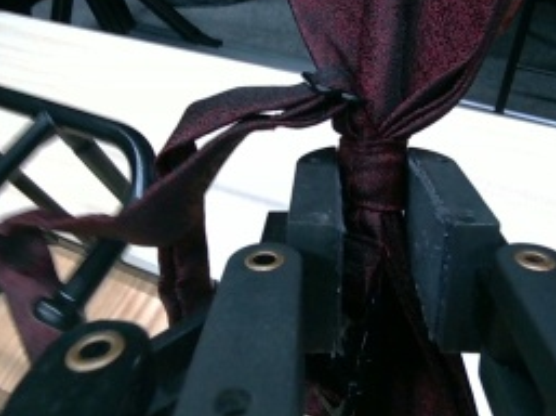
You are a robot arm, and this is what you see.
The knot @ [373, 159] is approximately 1.3 cm in width.
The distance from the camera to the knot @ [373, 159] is 9.5 cm.
